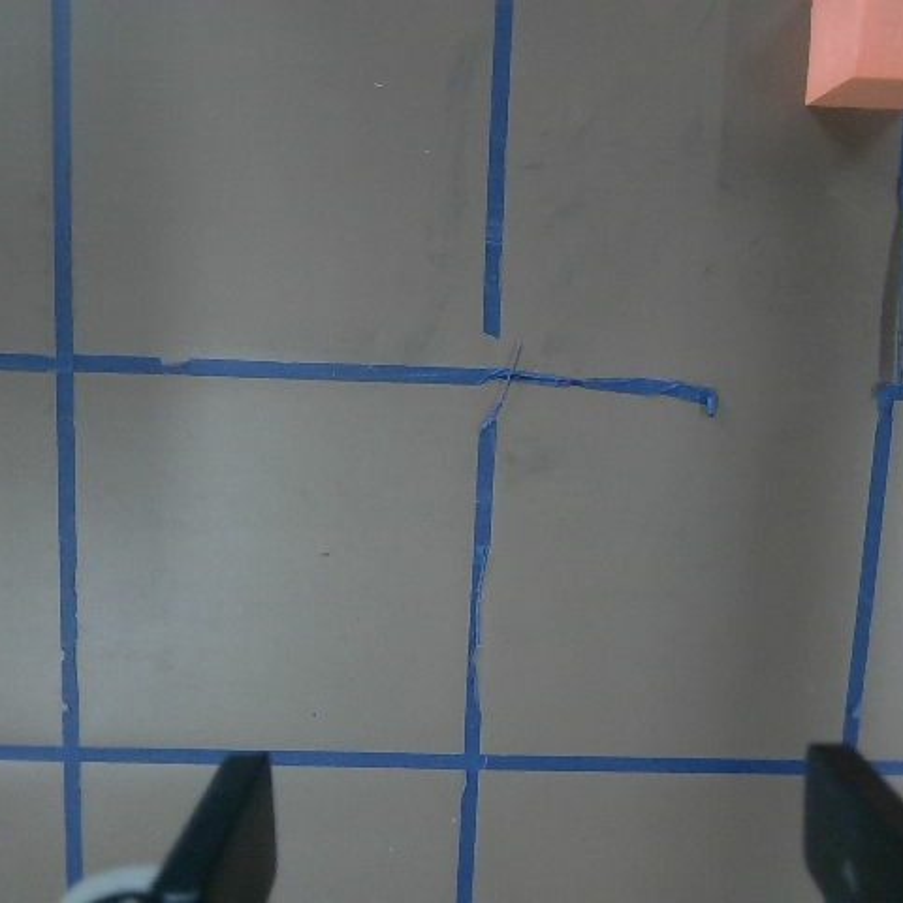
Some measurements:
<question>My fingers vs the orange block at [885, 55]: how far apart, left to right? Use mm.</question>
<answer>For the orange block at [885, 55]: 195 mm right.</answer>
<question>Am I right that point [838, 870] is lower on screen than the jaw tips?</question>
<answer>Yes.</answer>
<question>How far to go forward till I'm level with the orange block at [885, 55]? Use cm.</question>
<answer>30.5 cm ahead.</answer>
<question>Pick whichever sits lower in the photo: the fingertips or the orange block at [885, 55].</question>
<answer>In the photo, the fingertips appear lower than the orange block at [885, 55].</answer>
